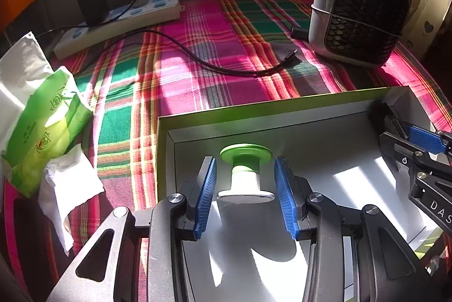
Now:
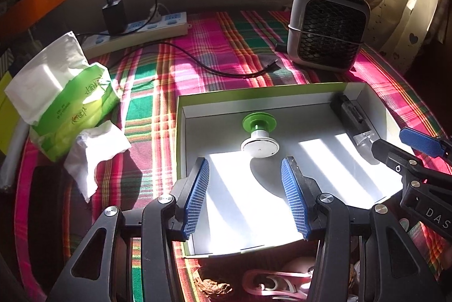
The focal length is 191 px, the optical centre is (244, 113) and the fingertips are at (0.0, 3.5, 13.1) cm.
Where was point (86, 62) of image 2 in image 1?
[49, 67]
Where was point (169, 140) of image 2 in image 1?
[153, 176]
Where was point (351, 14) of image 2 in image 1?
out of view
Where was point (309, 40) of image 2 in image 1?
[341, 27]
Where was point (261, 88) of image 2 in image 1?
[282, 99]
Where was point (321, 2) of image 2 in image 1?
out of view
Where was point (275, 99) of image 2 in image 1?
[302, 113]
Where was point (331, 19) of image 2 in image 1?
[368, 2]
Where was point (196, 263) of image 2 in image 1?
out of view
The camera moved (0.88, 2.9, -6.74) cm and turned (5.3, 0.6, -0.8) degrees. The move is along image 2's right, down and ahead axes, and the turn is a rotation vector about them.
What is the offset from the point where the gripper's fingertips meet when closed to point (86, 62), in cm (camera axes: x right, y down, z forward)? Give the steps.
Match in image 1: (49, 67)
Lens distortion: too large to triangulate
Depth by eye ~ 18.1 cm
Right of the camera ~ -21.0 cm
Down from the camera ~ -6.8 cm
From the fingertips = (right, down, depth) - fingertips = (-21.0, -6.8, 18.1) - (0.0, 3.5, 13.1) = (-21.0, -10.3, 5.0) cm
Is that point where the fingertips would close? no
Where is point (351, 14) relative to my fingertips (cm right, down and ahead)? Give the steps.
Match in image 1: out of view, so can't triangulate
Depth by eye ~ 20.4 cm
Right of the camera ~ 14.5 cm
Down from the camera ~ -13.5 cm
From the fingertips = (right, down, depth) - fingertips = (14.5, -13.5, 20.4) - (0.0, 3.5, 13.1) = (14.5, -17.0, 7.3) cm
Is that point where the fingertips would close? no
